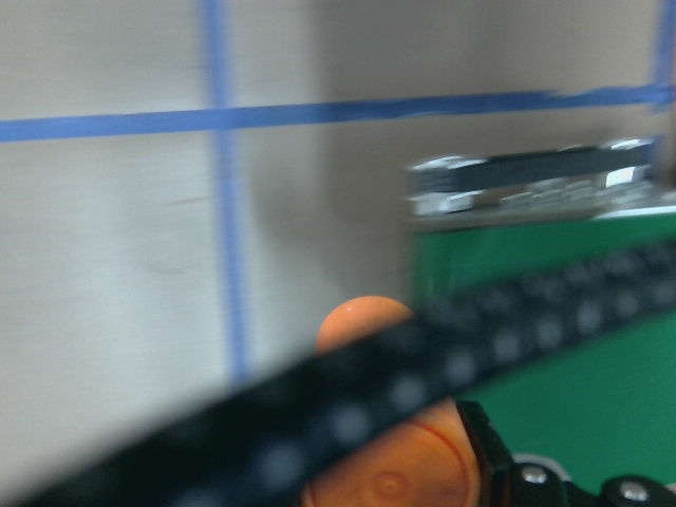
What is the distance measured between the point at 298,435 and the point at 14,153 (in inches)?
8.17

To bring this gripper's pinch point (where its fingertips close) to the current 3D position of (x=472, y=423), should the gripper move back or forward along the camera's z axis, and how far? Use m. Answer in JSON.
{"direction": "back", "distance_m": 0.033}

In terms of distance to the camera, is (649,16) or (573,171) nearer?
(573,171)

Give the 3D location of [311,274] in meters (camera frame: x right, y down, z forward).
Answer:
(-0.016, 0.010, 0.269)

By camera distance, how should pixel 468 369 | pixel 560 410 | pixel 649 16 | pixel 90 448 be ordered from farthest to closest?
pixel 90 448 > pixel 649 16 > pixel 560 410 > pixel 468 369

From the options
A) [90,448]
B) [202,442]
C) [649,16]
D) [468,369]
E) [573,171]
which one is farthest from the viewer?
[90,448]

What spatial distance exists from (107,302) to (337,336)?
167 millimetres

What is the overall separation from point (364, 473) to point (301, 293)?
163 mm

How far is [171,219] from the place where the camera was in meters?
0.251

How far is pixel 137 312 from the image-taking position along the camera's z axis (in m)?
0.263

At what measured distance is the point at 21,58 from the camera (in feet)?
0.729

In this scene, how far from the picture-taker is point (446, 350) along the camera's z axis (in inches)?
5.71

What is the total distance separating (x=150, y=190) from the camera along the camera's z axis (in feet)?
0.807

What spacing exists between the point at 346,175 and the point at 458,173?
5.8cm

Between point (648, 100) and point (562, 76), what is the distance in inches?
2.08

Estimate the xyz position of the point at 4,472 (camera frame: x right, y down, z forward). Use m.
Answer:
(-0.193, 0.125, 0.280)

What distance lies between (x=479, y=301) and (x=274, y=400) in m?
0.075

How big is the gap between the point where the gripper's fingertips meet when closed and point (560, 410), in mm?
117

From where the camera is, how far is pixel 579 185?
212 mm

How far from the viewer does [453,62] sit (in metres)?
0.247

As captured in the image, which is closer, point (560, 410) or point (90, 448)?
point (560, 410)

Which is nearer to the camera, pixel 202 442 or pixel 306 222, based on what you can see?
pixel 202 442

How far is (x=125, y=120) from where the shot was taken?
9.27 inches

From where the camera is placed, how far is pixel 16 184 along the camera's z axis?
23.7 centimetres

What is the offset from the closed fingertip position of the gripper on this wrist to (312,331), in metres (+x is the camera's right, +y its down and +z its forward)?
(-0.029, -0.014, 0.119)

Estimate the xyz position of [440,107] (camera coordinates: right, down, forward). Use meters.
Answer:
(0.052, -0.077, 0.253)

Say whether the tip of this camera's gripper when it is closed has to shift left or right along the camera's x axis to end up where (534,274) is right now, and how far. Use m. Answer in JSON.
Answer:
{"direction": "right", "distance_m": 0.062}
